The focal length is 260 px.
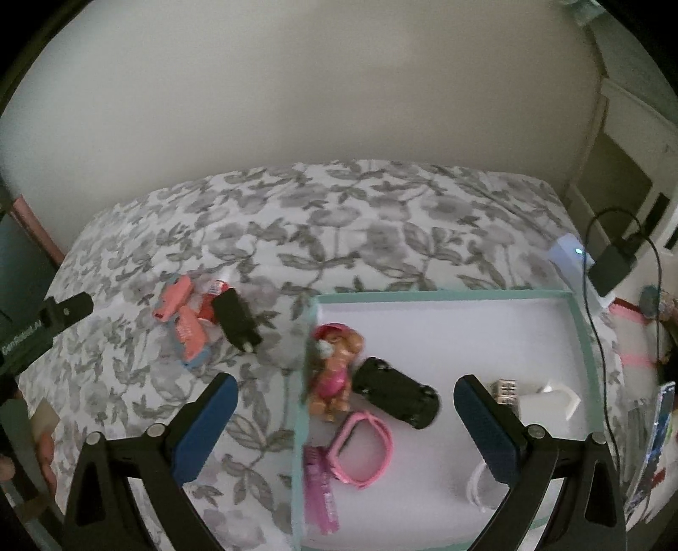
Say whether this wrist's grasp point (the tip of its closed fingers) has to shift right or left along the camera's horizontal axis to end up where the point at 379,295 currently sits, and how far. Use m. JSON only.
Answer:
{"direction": "right", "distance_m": 0.031}

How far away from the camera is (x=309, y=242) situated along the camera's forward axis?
0.308 meters

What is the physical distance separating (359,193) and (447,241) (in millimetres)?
148

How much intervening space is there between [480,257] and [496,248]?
32 mm

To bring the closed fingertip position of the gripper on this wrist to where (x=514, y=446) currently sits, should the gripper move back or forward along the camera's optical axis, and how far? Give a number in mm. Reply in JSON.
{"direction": "back", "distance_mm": 73}

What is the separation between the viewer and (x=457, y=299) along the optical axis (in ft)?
0.768

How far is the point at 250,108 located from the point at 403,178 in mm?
313

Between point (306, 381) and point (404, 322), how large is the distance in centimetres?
10.6

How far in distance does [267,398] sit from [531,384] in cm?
25.5

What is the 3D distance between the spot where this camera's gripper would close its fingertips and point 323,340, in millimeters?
89

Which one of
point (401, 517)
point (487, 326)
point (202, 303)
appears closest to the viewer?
point (401, 517)

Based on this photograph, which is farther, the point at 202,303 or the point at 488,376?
the point at 202,303

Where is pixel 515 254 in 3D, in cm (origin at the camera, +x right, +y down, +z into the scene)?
(21.8, -5.6, 27.5)

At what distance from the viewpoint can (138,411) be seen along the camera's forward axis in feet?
0.713

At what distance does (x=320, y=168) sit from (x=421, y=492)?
46.1cm

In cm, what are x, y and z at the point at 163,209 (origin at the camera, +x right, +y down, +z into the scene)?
(-37.4, -18.6, 42.5)

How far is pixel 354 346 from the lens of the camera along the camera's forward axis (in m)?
0.205

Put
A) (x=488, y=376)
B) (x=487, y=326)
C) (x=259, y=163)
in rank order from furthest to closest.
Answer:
1. (x=259, y=163)
2. (x=487, y=326)
3. (x=488, y=376)

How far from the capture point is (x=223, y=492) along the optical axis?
0.572 ft

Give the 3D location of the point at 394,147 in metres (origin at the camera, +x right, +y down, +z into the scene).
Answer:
(0.093, -0.278, 0.416)

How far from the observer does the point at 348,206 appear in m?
0.342

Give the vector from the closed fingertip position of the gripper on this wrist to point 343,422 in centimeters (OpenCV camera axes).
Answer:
(-0.1, 6.1, 6.0)

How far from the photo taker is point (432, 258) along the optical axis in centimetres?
28.4

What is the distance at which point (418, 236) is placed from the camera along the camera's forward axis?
0.294 meters

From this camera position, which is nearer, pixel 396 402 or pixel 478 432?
pixel 478 432

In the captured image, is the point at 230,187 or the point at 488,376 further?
the point at 230,187

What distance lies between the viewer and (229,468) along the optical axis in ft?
0.618
